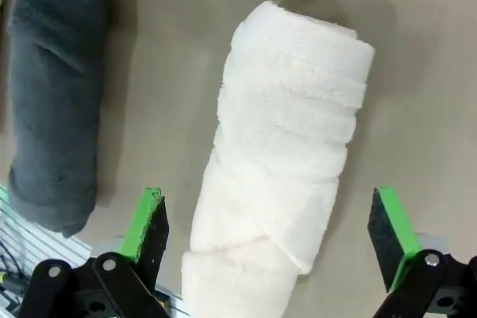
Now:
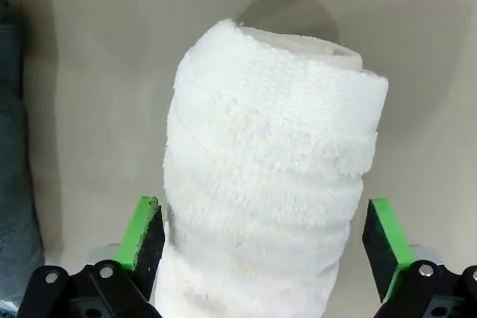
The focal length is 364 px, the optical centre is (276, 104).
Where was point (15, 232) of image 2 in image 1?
[80, 165]
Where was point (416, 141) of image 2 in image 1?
[404, 107]
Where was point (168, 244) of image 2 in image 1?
[212, 157]
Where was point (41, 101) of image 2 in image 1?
[117, 64]
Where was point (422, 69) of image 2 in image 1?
[409, 52]
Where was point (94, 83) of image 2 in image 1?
[164, 51]
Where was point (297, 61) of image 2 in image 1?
[308, 25]
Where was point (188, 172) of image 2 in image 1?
[235, 97]
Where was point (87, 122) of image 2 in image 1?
[154, 81]
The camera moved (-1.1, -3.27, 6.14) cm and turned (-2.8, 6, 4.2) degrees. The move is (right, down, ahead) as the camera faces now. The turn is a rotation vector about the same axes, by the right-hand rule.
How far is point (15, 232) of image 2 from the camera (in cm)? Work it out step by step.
Same point in image 1: (80, 165)
Lens distortion: too large to triangulate
Depth by eye ≈ 17.5 cm
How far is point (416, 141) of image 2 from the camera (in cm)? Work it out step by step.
Same point in image 1: (404, 107)
Lens distortion: too large to triangulate
Depth by eye ≈ 17.1 cm
